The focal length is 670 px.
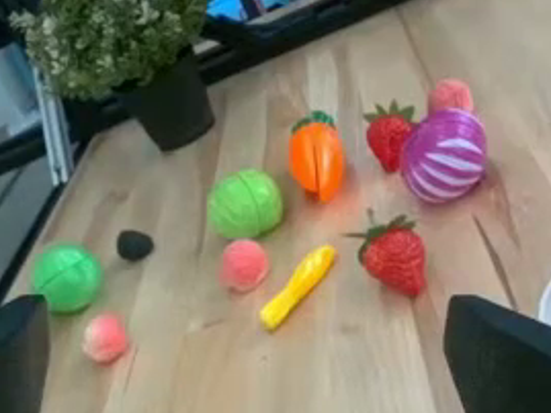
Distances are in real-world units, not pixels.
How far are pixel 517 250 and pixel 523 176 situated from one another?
63 mm

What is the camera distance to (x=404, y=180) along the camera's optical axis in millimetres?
395

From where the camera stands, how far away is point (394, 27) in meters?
0.65

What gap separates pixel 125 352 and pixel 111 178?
27.7cm

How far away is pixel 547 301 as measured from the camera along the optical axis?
1.010 ft

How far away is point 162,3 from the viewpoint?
53.4 centimetres

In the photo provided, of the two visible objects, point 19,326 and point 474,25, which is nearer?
point 19,326

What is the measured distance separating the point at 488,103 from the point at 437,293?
0.18 meters

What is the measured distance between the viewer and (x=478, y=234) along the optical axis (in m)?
0.36

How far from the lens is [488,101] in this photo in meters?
0.47

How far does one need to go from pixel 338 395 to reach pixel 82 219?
35.6cm

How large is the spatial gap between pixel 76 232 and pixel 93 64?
0.15 meters

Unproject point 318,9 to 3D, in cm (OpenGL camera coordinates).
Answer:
(4.4, 21.2, -72.4)

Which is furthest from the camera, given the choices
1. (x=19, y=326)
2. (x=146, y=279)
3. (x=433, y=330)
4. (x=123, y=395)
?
(x=146, y=279)

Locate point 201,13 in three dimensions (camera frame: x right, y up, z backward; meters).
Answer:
(-0.064, 0.165, -0.566)

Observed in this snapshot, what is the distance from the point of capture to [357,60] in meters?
0.62

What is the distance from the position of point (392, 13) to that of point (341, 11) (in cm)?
5.4

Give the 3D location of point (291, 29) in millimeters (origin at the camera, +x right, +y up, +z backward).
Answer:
(15, 189, -717)

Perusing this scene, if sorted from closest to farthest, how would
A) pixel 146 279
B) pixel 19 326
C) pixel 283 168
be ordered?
pixel 19 326 < pixel 146 279 < pixel 283 168

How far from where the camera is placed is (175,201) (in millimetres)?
543

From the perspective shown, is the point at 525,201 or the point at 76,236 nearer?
the point at 525,201

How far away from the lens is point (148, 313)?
1.398 feet

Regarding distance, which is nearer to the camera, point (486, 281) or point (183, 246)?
point (486, 281)
